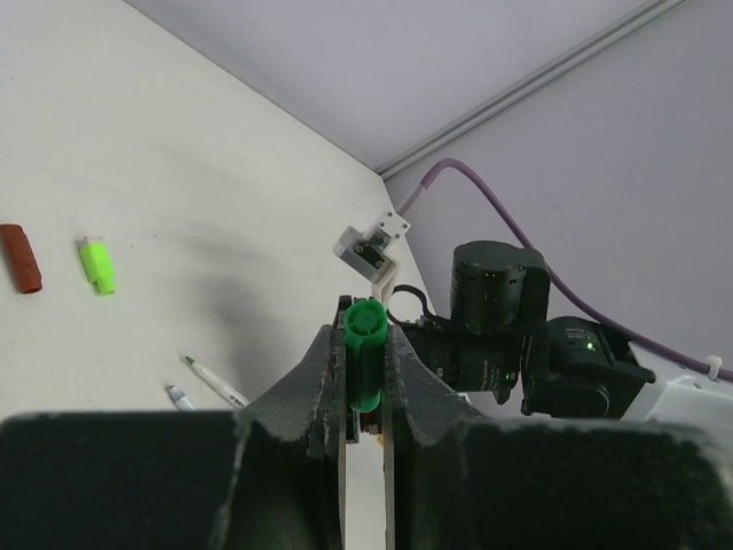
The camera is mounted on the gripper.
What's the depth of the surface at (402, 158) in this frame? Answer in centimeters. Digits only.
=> 98
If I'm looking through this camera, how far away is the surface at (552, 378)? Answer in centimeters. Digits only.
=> 32
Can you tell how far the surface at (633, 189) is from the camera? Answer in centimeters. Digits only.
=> 78
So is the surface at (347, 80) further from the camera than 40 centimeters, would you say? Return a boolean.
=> true
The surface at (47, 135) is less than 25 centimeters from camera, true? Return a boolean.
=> false
